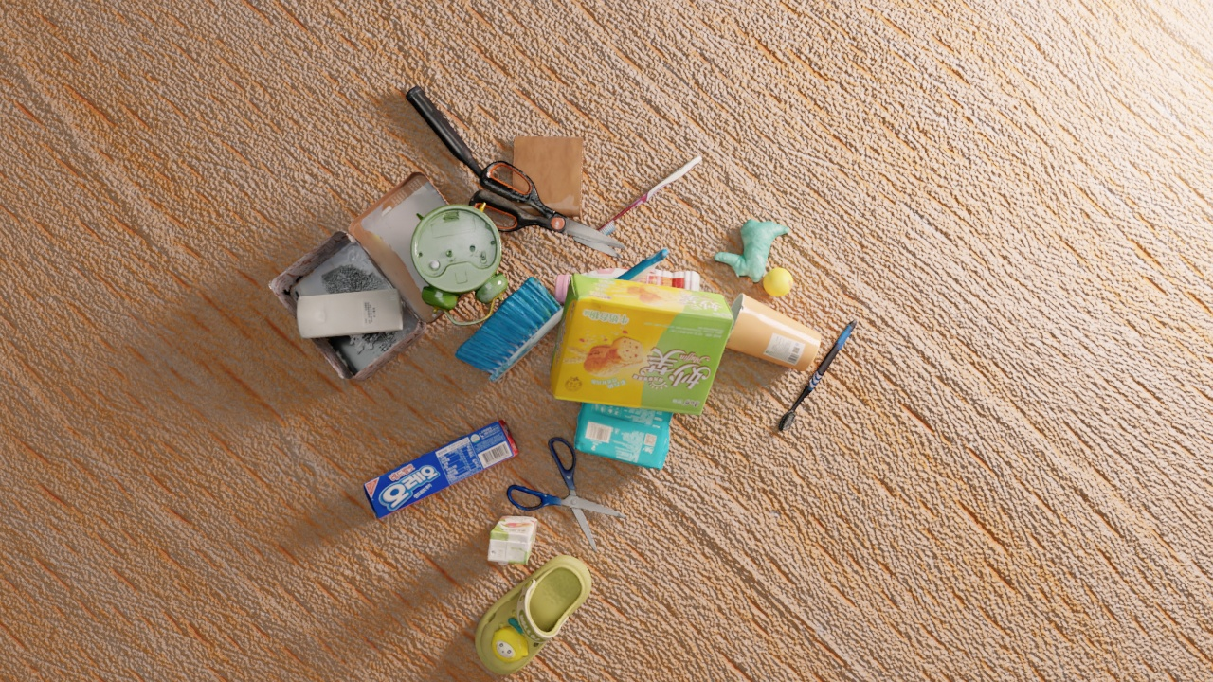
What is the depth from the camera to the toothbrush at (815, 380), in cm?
121.6
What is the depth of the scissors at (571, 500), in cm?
121.0
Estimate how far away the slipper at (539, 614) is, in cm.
117.4
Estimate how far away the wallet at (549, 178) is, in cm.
122.9
